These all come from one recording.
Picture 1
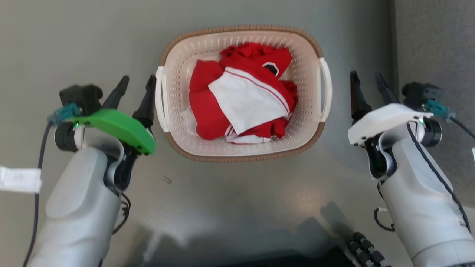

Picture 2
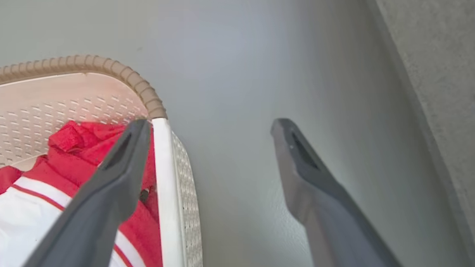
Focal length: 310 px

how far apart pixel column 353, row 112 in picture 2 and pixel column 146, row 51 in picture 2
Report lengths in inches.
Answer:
9.2
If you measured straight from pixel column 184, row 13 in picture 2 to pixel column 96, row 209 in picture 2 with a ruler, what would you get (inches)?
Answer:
13.0
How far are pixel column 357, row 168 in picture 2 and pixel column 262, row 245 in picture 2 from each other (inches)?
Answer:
4.2
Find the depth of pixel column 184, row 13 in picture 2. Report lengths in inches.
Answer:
14.1
